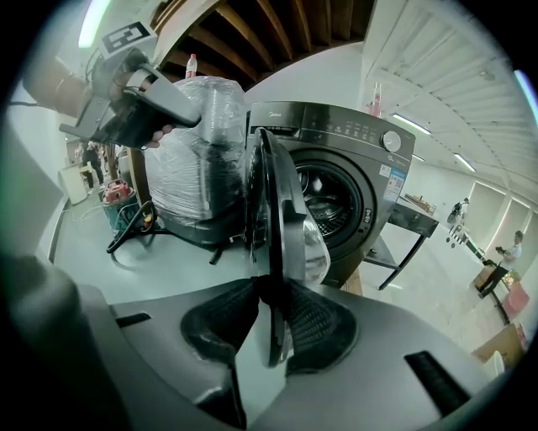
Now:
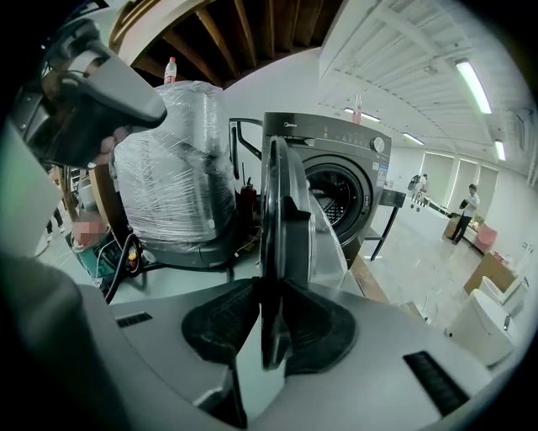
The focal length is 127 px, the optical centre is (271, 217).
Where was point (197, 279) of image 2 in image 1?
[192, 251]
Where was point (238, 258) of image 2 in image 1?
[232, 243]
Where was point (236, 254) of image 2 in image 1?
[231, 239]
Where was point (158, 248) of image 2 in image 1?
[166, 217]
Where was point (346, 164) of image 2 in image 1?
[342, 163]
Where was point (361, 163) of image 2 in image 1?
[363, 164]
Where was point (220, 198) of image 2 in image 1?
[221, 184]
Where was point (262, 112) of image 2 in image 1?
hidden
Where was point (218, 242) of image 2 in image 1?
[212, 223]
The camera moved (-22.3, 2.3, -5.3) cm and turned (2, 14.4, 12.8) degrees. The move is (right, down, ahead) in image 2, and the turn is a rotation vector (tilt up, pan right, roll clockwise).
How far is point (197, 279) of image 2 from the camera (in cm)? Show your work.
Match in image 1: (192, 251)
Lens distortion: too large to triangulate
Depth by eye ≈ 67.4 cm
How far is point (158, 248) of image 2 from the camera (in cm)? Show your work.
Match in image 1: (166, 217)
Lens distortion: too large to triangulate
Depth by eye ≈ 62.1 cm
